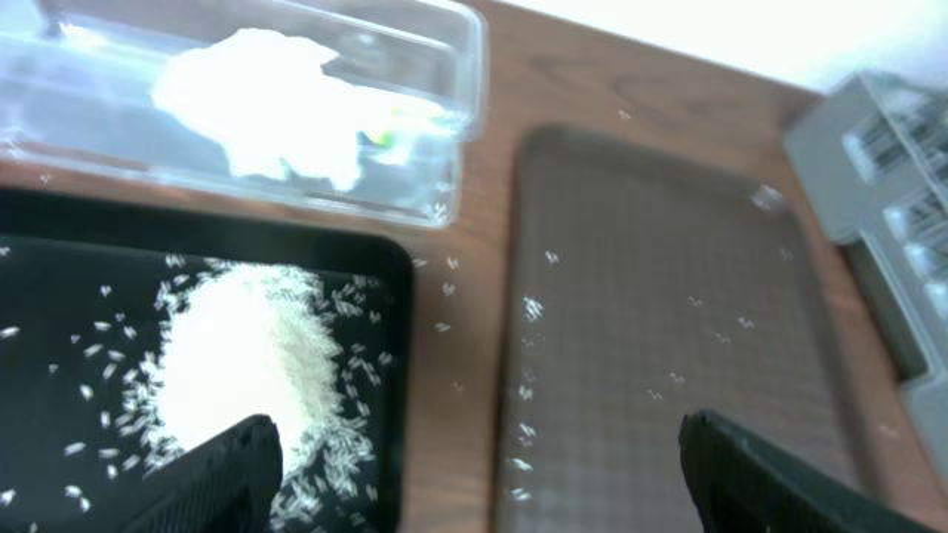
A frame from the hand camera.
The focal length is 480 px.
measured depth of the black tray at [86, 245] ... 11.7 inches
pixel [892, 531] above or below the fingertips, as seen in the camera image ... below
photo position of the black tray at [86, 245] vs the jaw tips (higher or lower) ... higher
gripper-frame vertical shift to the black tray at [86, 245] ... down: 1.8 inches
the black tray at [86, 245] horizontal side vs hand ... left
